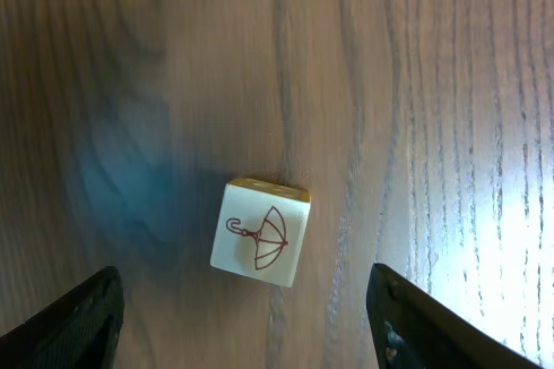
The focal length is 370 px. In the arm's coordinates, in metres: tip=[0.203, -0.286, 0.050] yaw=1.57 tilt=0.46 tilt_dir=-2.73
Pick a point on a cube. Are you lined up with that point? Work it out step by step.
Cube: at (266, 208)
Spot straight below the gripper: (255, 265)
Error right in the image ≈ 0.004 m
Error up in the image ≈ 0.020 m
Image right, in the arm's axes = (cos(yaw), sin(yaw)) = (cos(1.57), sin(1.57)) = (0.001, 1.000)
Image up, in the arm's axes = (-sin(yaw), cos(yaw)) = (-1.000, 0.001)
Move = error right × image right + error up × image up = 0.004 × (0.001, 1.000) + 0.020 × (-1.000, 0.001) = (-0.020, 0.004) m
Goal = tip + move = (0.203, -0.286) + (-0.020, 0.004) = (0.183, -0.282) m
Length of the move = √((-0.020)² + 0.004²) = 0.02040 m
Lined up (within 0.02 m)? 0.02040 ≥ 0.02, so no
